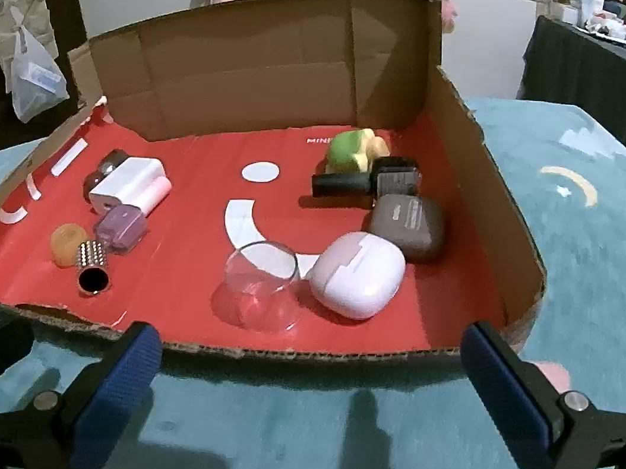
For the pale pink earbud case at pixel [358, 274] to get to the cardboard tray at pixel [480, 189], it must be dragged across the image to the right.
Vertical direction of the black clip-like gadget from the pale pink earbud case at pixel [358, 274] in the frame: up
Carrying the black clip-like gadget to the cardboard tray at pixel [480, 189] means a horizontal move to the right in the frame.
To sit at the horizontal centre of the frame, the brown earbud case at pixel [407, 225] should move left.
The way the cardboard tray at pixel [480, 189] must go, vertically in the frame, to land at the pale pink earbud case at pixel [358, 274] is down.
